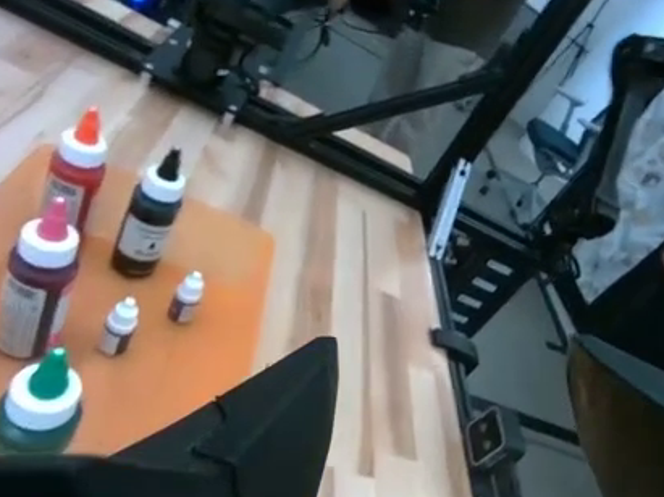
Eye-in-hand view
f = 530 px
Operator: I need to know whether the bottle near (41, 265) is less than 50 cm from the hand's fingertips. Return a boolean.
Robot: true
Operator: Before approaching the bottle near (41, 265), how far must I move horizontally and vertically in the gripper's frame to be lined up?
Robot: The sideways and vertical offset from the gripper's axis to the bottle near (41, 265) is 21.7 cm left and 4.1 cm down.
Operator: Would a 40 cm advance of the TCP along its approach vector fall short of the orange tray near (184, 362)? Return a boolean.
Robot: false
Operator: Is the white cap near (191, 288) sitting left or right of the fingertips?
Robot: That's left.
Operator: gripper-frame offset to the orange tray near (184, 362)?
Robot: You'd move 18.2 cm left, 14.6 cm down and 25.5 cm forward.
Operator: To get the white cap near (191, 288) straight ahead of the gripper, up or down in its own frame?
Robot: For pointing at the white cap near (191, 288), the required vertical shift in gripper coordinates is down.
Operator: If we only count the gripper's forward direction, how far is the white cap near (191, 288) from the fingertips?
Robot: The white cap near (191, 288) is 27.7 cm ahead.
